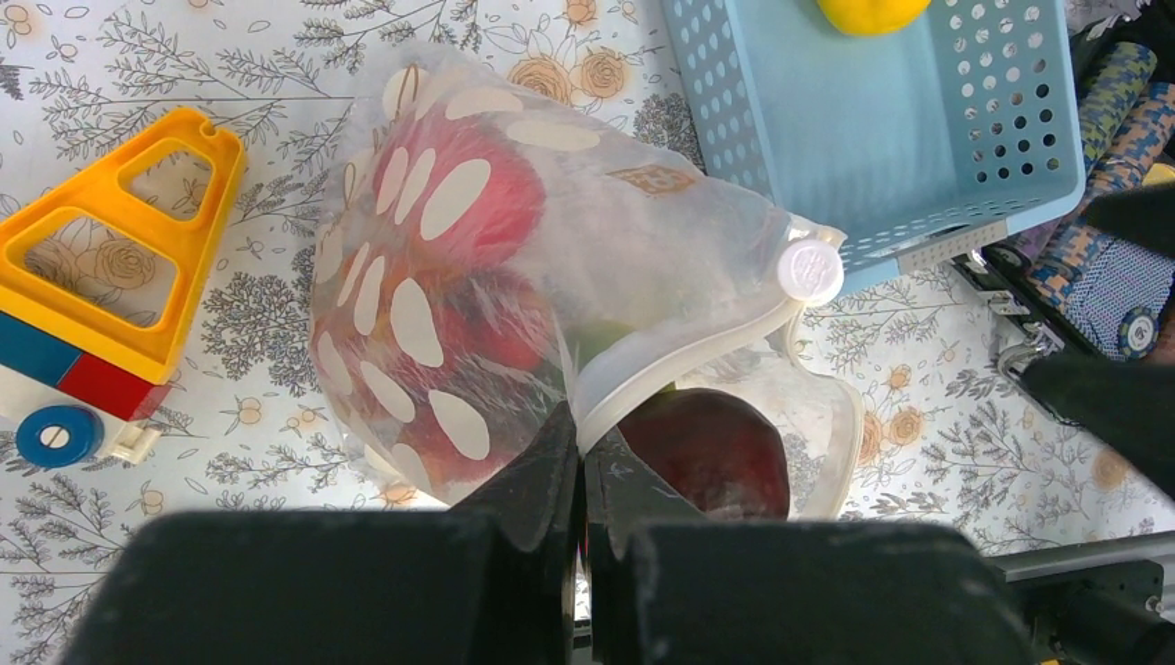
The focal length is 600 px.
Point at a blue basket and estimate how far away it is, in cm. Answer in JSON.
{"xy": [899, 132], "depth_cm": 41.4}
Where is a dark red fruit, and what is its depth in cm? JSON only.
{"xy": [699, 435], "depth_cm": 22.6}
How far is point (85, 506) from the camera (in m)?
0.312
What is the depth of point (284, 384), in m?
0.331
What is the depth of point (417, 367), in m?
0.193
